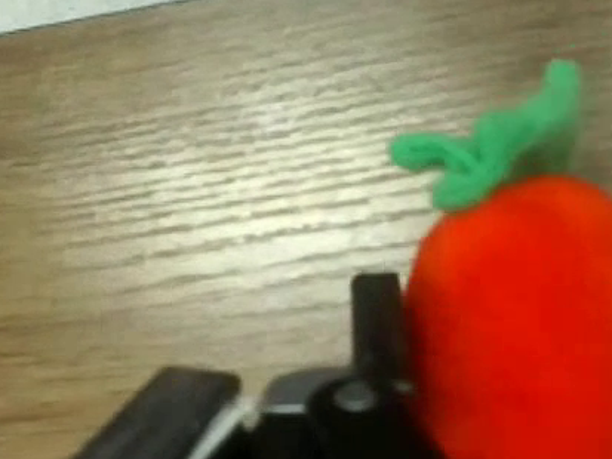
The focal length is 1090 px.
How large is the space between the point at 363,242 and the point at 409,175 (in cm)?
1.5

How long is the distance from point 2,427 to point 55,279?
1.19 inches

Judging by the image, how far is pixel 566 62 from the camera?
0.197m

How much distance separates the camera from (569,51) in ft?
0.660

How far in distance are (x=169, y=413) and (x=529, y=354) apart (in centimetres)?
6.1

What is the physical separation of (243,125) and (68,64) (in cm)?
4.0

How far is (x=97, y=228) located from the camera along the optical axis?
217mm

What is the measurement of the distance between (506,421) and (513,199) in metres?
0.037

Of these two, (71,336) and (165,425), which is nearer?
(165,425)

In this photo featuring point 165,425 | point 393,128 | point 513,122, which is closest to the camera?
point 165,425

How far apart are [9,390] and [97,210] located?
0.039 metres

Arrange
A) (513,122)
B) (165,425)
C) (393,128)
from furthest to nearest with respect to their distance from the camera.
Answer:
(393,128) > (513,122) > (165,425)

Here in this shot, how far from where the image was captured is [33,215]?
0.724ft

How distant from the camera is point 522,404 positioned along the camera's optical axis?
0.515ft

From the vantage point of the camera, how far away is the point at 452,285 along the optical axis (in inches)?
6.45

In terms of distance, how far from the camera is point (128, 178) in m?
0.217

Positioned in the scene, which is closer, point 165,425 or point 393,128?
point 165,425

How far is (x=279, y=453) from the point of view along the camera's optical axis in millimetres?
123

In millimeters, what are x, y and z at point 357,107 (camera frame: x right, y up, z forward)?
(10, 24, 209)

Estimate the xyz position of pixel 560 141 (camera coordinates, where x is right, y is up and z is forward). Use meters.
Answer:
(0.045, 0.015, 0.188)

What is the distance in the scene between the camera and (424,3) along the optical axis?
21.0 cm

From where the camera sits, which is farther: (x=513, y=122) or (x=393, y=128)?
(x=393, y=128)

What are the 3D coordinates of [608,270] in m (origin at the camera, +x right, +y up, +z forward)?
(0.046, -0.006, 0.163)
